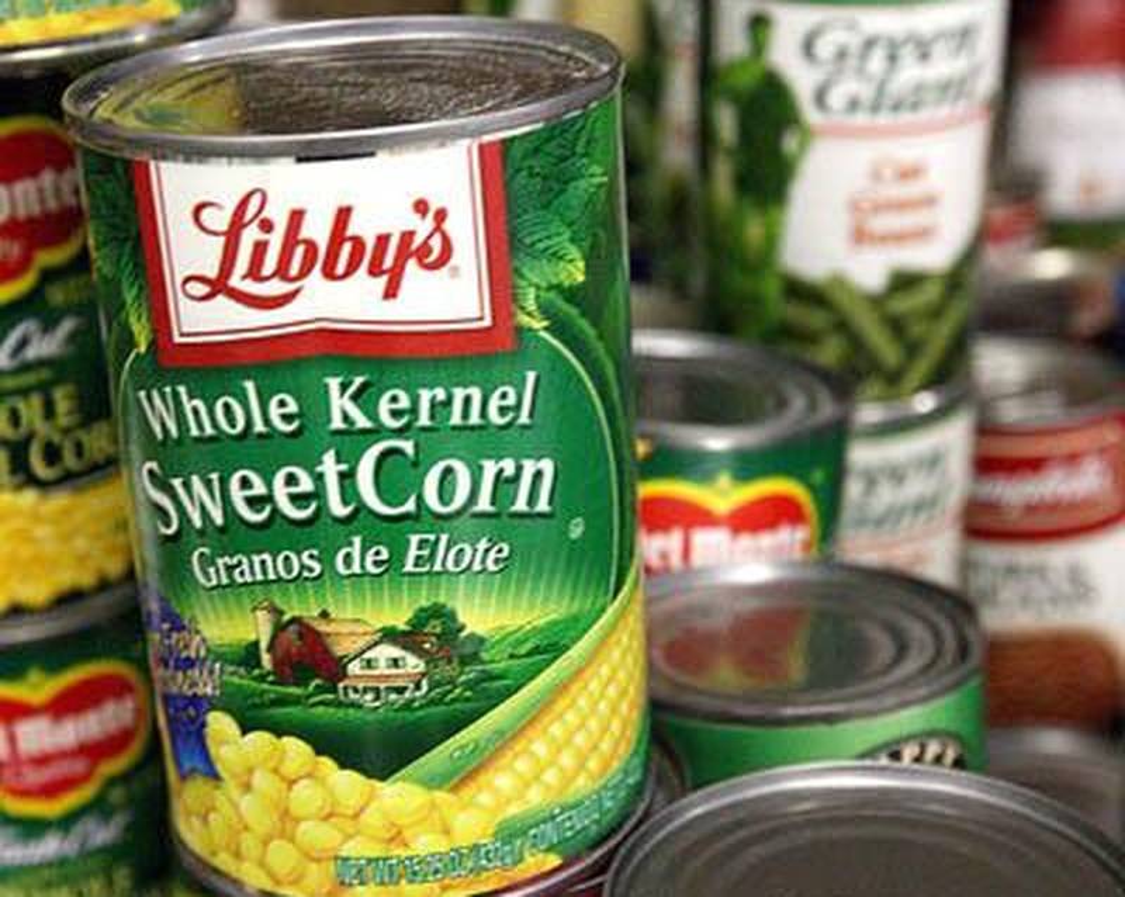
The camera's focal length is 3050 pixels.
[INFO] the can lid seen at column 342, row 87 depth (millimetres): 446
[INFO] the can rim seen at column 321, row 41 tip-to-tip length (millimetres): 80
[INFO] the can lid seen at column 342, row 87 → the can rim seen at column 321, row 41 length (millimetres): 25
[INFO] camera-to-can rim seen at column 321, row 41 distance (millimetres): 468
